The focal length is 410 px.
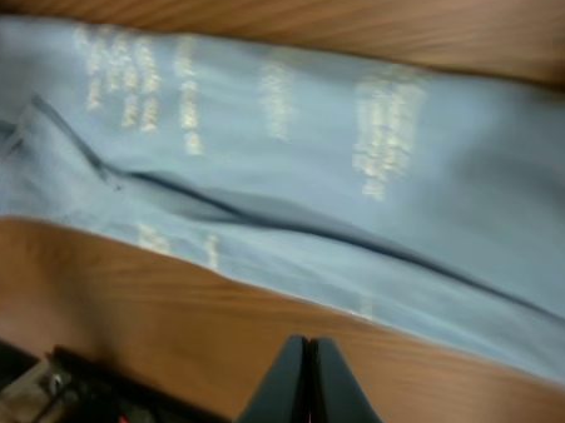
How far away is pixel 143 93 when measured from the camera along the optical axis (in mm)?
280

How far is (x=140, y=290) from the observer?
0.430 meters

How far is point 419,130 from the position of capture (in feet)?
0.641

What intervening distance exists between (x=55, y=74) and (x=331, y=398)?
34.7cm

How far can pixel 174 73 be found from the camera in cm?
25.5

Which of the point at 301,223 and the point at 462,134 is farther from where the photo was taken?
the point at 301,223

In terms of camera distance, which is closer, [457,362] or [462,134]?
[462,134]

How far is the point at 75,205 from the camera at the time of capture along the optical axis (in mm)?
410

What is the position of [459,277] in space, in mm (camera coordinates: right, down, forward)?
(100, 37, 224)

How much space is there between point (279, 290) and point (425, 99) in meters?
0.174

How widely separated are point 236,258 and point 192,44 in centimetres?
15.2

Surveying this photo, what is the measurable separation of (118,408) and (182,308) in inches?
10.52

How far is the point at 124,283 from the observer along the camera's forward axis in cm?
44.1

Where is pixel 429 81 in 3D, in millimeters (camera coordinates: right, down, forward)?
(68, -60, 184)

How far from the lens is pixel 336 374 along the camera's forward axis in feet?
0.233

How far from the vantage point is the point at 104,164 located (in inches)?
13.89

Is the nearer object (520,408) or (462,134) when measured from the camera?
(462,134)

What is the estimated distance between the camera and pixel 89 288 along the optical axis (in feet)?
1.622

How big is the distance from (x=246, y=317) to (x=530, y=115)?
26.6 centimetres

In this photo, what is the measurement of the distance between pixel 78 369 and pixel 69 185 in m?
0.350

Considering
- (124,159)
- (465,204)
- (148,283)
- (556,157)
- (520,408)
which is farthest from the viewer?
(148,283)

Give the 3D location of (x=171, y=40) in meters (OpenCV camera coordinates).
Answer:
(-0.068, -0.104, 0.250)

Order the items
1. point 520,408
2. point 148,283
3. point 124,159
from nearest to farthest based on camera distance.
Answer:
point 520,408
point 124,159
point 148,283
